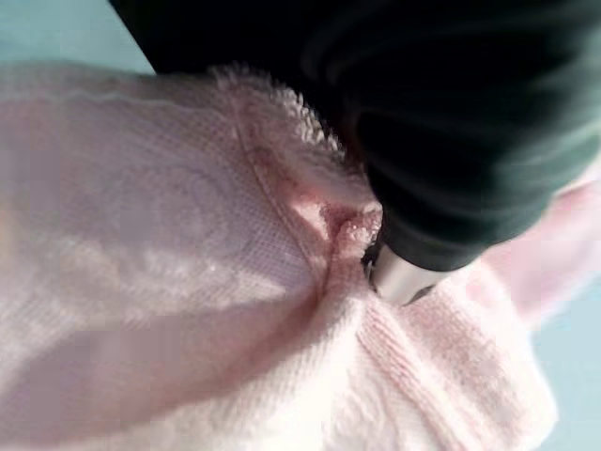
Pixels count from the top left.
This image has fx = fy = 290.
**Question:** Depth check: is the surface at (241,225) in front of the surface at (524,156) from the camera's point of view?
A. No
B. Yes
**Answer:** A

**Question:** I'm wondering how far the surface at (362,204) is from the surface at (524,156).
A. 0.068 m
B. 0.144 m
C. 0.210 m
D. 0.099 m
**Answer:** A

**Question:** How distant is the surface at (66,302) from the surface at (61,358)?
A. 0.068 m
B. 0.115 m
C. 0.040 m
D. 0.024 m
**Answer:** D

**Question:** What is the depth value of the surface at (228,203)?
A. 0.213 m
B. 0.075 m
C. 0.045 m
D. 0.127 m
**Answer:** D

